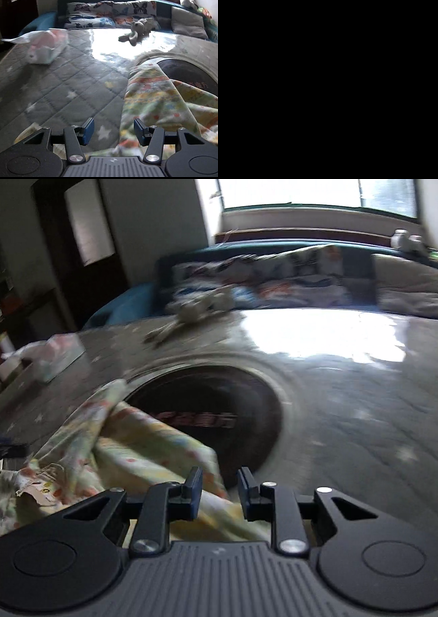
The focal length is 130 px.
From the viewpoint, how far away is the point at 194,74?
320 mm

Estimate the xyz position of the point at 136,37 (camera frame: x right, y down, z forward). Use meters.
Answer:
(0.090, -0.171, 0.413)

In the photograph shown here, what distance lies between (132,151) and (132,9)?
168.4 cm

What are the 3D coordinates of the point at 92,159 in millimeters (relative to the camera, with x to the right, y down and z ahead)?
(-9, 36, 60)

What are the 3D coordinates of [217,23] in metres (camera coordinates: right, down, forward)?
(1.811, -1.113, 1.431)

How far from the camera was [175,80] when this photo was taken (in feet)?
0.85

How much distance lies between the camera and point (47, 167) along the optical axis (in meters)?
0.05

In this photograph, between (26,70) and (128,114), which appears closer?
(128,114)

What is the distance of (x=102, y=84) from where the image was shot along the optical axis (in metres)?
0.27

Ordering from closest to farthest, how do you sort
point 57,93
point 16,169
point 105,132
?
1. point 16,169
2. point 105,132
3. point 57,93

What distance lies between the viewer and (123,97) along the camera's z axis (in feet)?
0.82

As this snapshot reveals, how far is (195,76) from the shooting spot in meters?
0.31

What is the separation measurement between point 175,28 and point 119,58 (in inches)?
65.26

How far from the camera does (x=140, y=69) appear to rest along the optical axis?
0.28m

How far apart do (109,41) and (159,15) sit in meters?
1.58

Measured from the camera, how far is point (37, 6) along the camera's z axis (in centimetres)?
144.7

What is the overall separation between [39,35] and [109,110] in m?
0.26

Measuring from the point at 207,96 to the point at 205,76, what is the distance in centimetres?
12.0

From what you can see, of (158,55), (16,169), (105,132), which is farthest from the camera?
(158,55)

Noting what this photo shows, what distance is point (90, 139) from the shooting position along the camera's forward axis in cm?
18.8

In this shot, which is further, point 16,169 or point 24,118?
point 24,118

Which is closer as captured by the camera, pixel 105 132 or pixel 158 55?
pixel 105 132

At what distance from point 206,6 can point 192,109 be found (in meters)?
2.65
